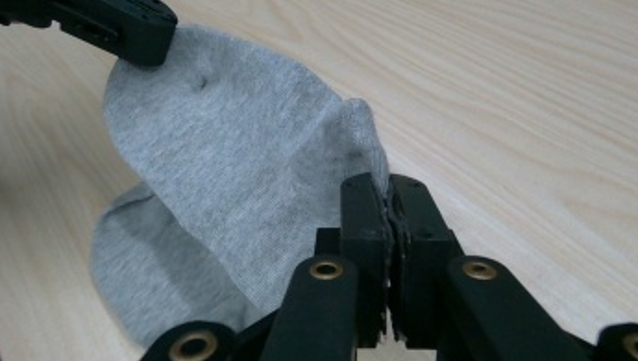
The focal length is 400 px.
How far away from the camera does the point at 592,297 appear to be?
0.548ft

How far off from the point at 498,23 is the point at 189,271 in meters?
0.255

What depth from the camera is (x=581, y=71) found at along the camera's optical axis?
23.9 centimetres

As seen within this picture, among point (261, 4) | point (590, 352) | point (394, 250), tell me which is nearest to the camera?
point (590, 352)

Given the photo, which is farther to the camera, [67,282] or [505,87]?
[505,87]

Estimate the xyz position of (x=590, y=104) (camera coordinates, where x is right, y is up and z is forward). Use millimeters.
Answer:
(159, 45, 224)

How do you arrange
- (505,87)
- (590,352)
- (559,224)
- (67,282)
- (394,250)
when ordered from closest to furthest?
(590,352)
(394,250)
(559,224)
(67,282)
(505,87)

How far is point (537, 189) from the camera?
0.199m

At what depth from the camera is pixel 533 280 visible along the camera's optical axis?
17.5 cm

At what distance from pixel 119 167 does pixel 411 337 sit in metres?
0.222

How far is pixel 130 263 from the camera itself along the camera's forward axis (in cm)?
20.5

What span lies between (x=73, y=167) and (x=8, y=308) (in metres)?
0.085

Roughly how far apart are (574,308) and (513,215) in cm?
4.9

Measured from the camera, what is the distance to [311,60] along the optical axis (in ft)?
0.910

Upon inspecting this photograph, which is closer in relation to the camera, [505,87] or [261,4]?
[505,87]

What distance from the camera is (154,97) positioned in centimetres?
18.1

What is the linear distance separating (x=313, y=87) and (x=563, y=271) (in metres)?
0.138

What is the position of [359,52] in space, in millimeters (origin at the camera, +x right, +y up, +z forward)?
(28, 88, 276)

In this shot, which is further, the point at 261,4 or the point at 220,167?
the point at 261,4

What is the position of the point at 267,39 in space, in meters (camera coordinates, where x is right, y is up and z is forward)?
(-0.037, 0.103, 0.297)

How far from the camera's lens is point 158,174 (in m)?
0.169

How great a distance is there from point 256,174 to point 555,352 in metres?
0.124

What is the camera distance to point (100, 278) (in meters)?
0.205
